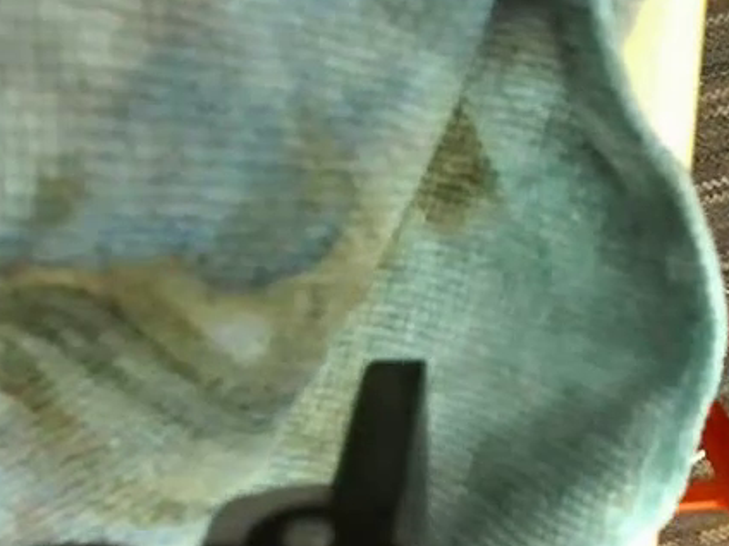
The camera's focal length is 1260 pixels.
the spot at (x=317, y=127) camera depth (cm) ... 14.5
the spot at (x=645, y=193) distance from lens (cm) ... 17.2
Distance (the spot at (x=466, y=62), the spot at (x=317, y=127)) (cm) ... 2.4
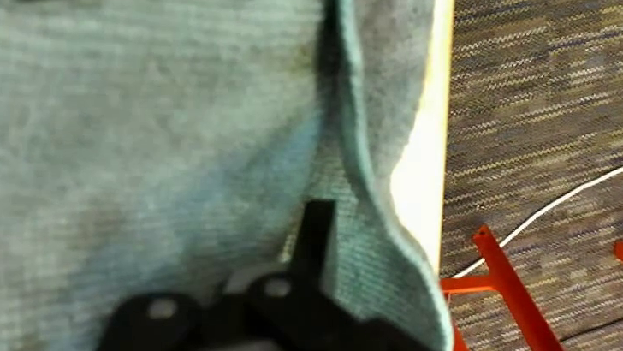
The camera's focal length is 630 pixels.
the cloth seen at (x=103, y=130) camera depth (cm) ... 9.4
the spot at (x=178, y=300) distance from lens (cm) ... 11.2
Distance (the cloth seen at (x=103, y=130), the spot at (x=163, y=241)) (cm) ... 3.2
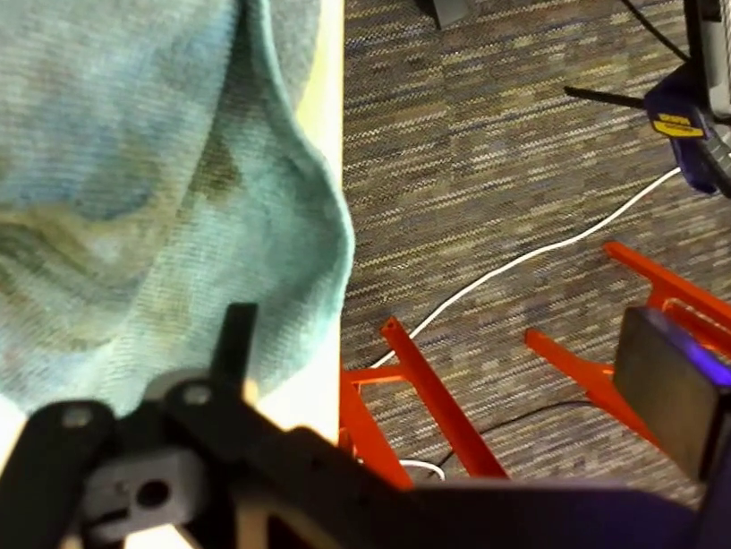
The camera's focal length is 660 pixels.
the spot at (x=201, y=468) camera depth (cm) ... 10.5
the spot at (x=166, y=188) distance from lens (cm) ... 15.8
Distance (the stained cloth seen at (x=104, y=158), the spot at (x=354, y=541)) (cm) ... 9.9
